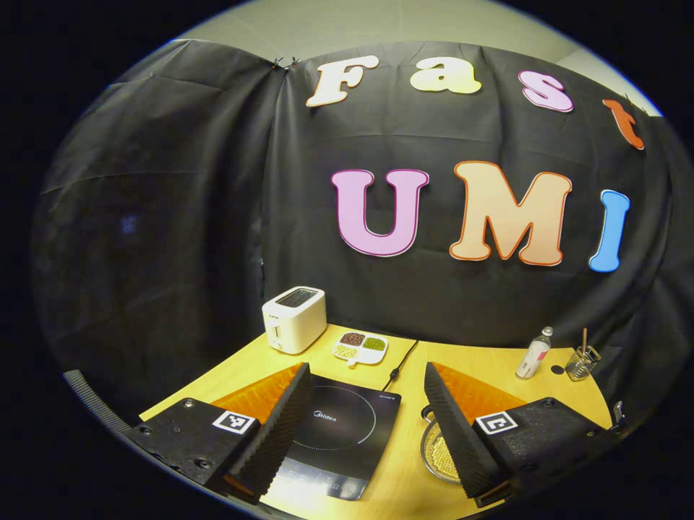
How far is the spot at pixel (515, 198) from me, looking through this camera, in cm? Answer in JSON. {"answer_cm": 47.0}
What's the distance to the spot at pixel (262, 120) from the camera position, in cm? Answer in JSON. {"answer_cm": 73.2}
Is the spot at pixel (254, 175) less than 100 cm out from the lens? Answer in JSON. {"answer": true}
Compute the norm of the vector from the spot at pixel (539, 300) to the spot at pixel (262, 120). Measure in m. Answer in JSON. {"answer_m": 1.226}
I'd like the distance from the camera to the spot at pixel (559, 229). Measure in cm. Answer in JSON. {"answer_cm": 42.8}
